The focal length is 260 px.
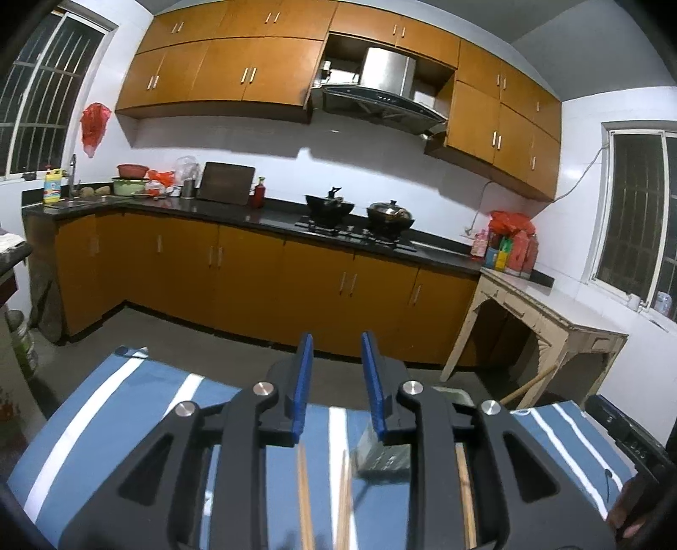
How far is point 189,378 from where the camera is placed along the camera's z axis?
391mm

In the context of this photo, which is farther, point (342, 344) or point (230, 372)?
point (342, 344)

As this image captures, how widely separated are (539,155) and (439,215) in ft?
3.404

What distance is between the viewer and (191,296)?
1438 millimetres

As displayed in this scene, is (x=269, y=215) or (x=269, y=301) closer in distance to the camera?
(x=269, y=301)

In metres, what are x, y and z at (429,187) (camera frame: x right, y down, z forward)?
(0.713, -0.692, 1.854)

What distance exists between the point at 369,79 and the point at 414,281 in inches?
52.68

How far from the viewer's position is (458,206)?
1902 millimetres

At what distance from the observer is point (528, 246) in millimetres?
1639

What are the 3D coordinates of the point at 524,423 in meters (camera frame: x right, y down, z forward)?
(0.449, 0.355, 0.430)

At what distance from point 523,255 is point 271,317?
6.131 ft

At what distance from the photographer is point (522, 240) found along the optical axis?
160.0 centimetres

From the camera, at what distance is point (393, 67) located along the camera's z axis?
1.288 meters

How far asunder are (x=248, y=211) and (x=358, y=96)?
100.8 centimetres

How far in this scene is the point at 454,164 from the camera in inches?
70.68

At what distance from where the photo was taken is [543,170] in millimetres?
1455

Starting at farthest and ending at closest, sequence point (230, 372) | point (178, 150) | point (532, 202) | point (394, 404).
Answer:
1. point (532, 202)
2. point (178, 150)
3. point (230, 372)
4. point (394, 404)
